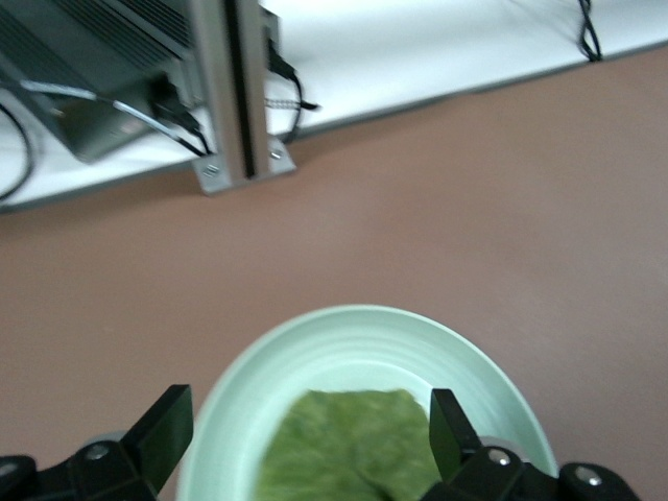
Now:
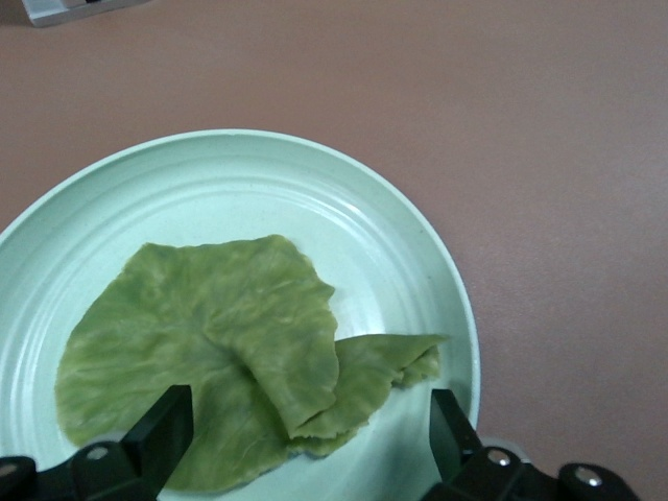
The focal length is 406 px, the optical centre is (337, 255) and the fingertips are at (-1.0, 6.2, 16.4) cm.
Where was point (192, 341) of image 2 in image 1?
[348, 475]
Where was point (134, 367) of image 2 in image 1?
[306, 494]
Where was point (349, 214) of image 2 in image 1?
[451, 373]
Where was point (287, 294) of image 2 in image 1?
[414, 440]
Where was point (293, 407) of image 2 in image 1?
out of view
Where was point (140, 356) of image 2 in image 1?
[310, 484]
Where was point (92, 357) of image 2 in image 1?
[276, 483]
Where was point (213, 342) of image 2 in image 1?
[364, 478]
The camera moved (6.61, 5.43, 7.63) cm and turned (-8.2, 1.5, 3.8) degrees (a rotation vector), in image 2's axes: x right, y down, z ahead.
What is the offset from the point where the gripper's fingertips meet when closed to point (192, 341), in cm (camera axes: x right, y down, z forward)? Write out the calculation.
Match in image 1: (348, 475)
Lens distortion: small
Without the rotation = (348, 475) rotated by (8.2, -1.5, -3.8) degrees = (349, 404)
Parallax in x = 349 - 192 = 157 px
Pixels from centre = 349 - 337 = 12 px
Depth = (focal length * move right - pixels from centre * move ahead) / parallax = (406 * 6.61 - 12 * 7.63) / 157 = (2683.66 - 91.56) / 157 = 2592.1 / 157 = 16.5 cm
Right of the camera = (x - centre x) * depth / focal length = (192 - 337) * 16.5 / 406 = -5.9 cm
Down from the camera = (y - centre y) * depth / focal length = (341 - 255) * 16.5 / 406 = 3.5 cm
From the fingertips = (right, down, depth) - fingertips = (-5.9, 3.5, 16.5) - (-1.0, 6.2, 16.4) = (-4.9, -2.7, 0.1) cm
If I closed now, would that point be between the fingertips? no
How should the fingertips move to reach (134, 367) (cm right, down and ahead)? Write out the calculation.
Match in image 1: (306, 494)
Lens distortion: small
Without the rotation = (306, 494) rotated by (8.2, -1.5, -3.8) degrees = (311, 423)
Parallax in x = 311 - 134 = 177 px
Pixels from centre = 311 - 337 = -26 px
Depth = (focal length * move right - pixels from centre * move ahead) / parallax = (406 * 6.61 - (-26) * 7.63) / 177 = (2683.66 - (-198.38)) / 177 = 2882.04 / 177 = 16.3 cm
Right of the camera = (x - centre x) * depth / focal length = (134 - 337) * 16.3 / 406 = -8.2 cm
Down from the camera = (y - centre y) * depth / focal length = (367 - 255) * 16.3 / 406 = 4.5 cm
From the fingertips = (right, down, depth) - fingertips = (-8.2, 4.5, 16.3) - (-1.0, 6.2, 16.4) = (-7.2, -1.7, -0.1) cm
If I closed now, would that point be between the fingertips? no
